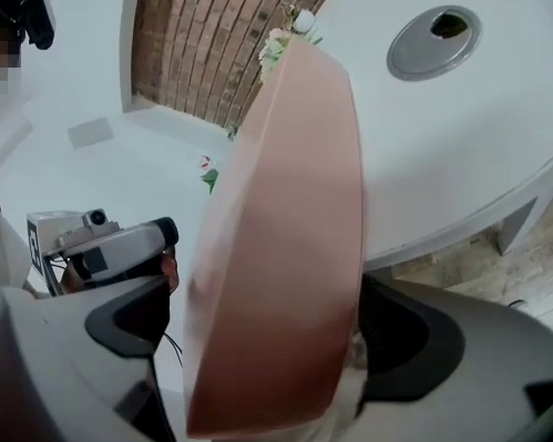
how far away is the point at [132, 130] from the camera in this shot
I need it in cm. Approximately 58.6 cm.
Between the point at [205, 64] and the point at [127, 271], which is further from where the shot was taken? The point at [205, 64].
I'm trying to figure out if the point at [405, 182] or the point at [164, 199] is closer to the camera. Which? The point at [405, 182].
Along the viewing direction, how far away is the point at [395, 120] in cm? Approximately 7.7 cm.
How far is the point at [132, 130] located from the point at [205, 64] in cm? Approximately 49.0 cm.
